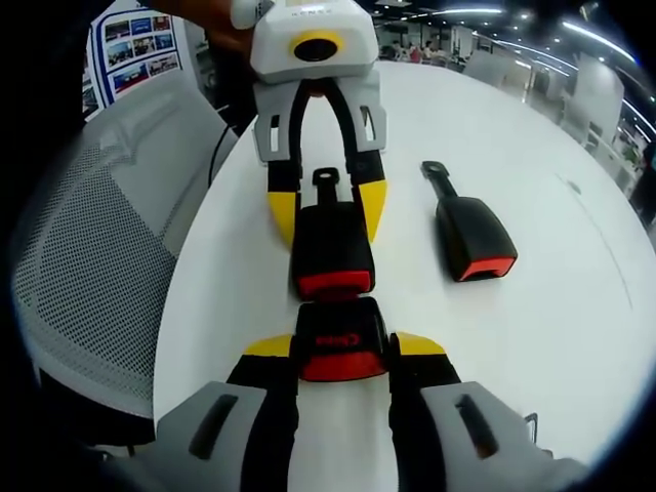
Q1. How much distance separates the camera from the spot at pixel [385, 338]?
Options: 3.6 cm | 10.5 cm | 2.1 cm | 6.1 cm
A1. 10.5 cm

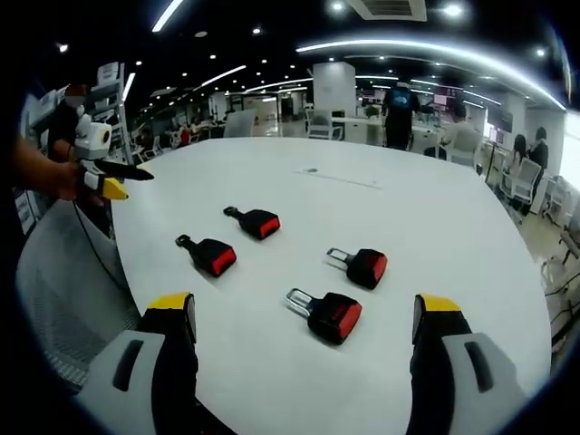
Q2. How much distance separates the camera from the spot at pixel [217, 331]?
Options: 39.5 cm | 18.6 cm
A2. 18.6 cm

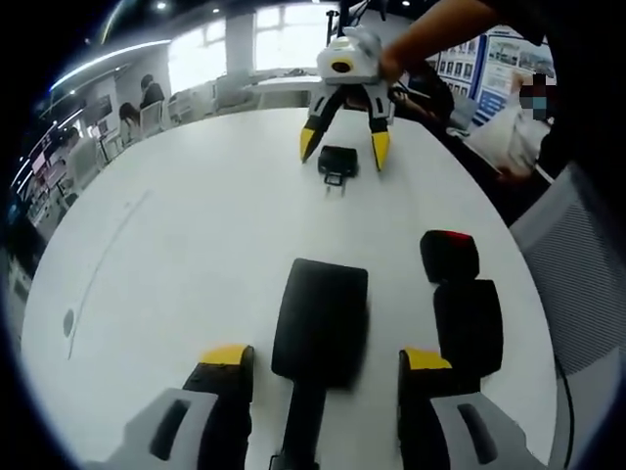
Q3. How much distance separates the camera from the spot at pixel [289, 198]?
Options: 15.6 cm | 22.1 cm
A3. 22.1 cm

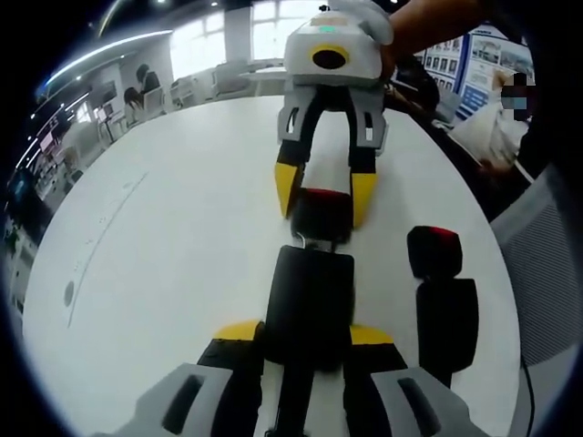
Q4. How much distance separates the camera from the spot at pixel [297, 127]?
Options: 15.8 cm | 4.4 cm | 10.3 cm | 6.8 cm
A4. 15.8 cm

